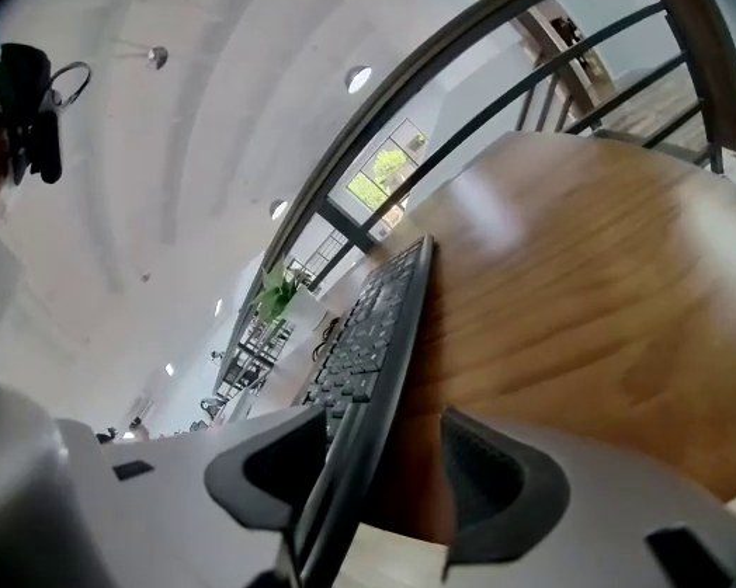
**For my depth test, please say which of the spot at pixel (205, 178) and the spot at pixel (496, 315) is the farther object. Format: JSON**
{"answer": "spot at pixel (205, 178)"}

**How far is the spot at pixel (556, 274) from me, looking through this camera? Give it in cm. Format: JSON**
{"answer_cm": 10.7}

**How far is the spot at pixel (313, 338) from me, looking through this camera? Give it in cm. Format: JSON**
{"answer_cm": 50.8}

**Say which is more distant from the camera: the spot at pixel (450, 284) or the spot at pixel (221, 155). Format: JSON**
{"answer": "spot at pixel (221, 155)"}

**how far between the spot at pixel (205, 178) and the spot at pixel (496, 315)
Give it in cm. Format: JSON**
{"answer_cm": 499.3}

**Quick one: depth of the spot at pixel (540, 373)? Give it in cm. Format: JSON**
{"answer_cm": 8.1}

